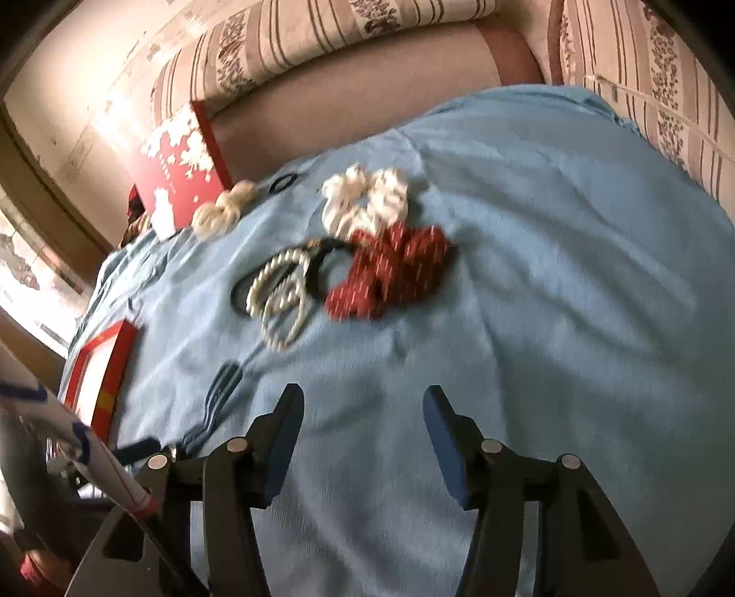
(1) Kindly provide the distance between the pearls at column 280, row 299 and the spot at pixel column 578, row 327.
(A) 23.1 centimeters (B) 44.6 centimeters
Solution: (A)
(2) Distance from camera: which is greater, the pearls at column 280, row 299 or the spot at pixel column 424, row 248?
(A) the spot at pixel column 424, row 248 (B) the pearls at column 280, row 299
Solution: (B)
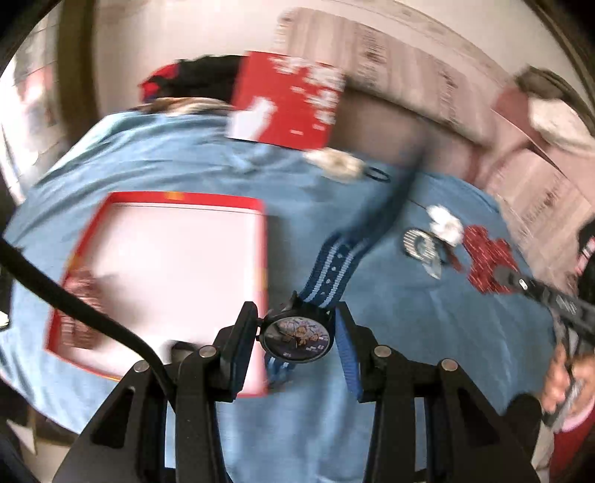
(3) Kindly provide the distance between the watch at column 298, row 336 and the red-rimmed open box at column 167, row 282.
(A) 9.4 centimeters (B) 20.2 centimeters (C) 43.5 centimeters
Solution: (B)
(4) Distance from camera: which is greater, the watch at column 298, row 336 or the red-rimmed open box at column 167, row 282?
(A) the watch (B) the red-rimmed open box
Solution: (B)
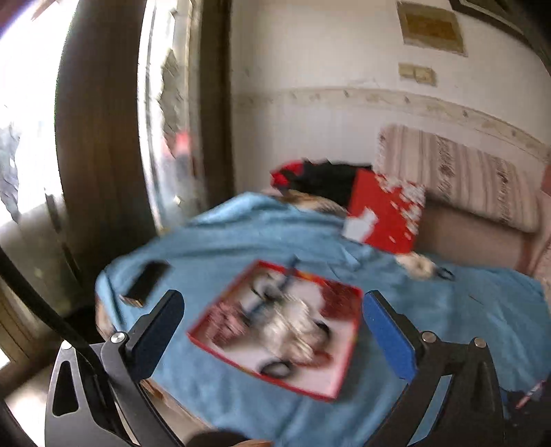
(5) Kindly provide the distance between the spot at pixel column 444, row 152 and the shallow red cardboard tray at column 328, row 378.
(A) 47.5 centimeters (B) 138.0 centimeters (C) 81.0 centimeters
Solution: (C)
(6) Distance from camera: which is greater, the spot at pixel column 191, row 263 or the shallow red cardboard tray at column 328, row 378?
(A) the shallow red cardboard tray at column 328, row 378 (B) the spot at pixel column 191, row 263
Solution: (B)
